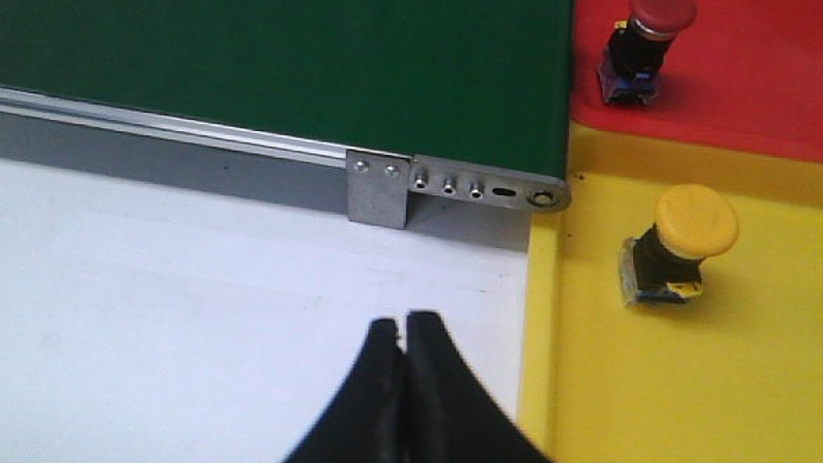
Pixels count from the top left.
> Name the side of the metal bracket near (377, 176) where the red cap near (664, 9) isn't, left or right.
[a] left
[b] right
[a]
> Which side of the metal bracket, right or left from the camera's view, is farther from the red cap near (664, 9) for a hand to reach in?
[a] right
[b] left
[b]
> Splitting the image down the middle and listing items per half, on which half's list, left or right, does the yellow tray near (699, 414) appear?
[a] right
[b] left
[a]
